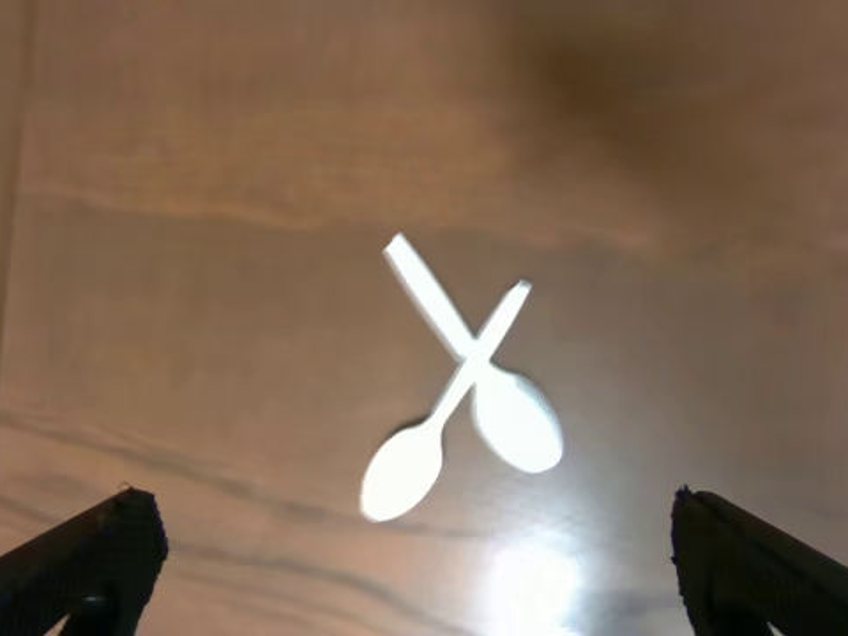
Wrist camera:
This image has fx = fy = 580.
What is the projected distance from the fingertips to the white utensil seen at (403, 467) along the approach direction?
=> 0.21 meters
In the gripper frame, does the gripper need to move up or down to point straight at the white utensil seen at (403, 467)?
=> down
